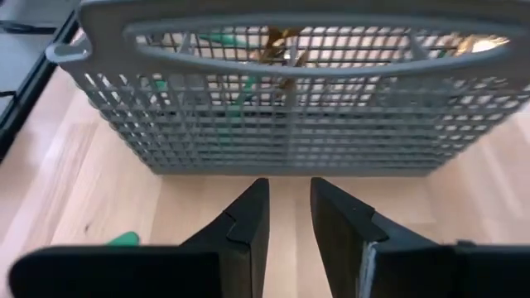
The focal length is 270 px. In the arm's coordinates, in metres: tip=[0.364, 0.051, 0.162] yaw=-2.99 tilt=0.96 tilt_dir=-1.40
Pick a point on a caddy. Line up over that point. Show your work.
Caddy: at (289, 91)
Where the gripper would land: (279, 270)
Gap right in the image: about 0.006 m
Gap up in the image: about 0.092 m
Image right, in the arm's axes = (cos(yaw), sin(yaw)) = (cos(-2.99), sin(-2.99)) = (-0.989, -0.151)
Image up, in the arm's axes = (-sin(yaw), cos(yaw)) = (0.151, -0.989)
Move = gap right * image right + gap up * image up = 0.006 * (-0.989, -0.151) + 0.092 * (0.151, -0.989) = (0.008, -0.092) m
New position = tip + move = (0.364, 0.051) + (0.008, -0.092) = (0.372, -0.041) m
Distance to move = sqrt(0.008^2 + (-0.092)^2) = 0.092 m
Lined up to begin with (within 0.02 m)? 0.092 >= 0.02, so no
